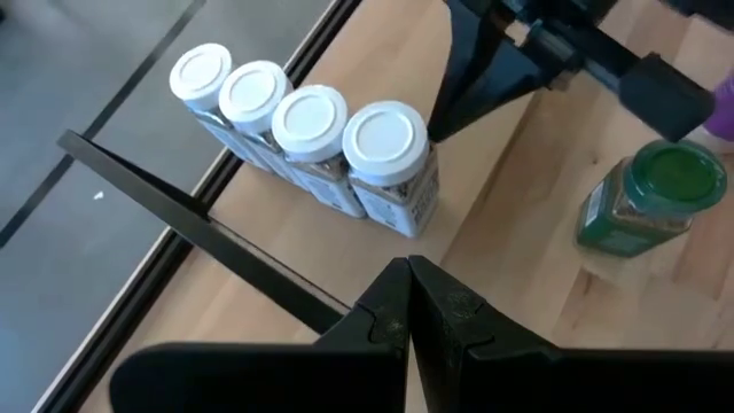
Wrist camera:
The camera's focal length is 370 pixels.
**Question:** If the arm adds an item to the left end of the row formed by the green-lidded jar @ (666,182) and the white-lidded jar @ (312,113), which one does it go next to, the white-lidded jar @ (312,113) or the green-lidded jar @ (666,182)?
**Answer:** the white-lidded jar

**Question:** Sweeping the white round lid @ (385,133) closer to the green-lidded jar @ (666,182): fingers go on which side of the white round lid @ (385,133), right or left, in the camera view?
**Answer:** left

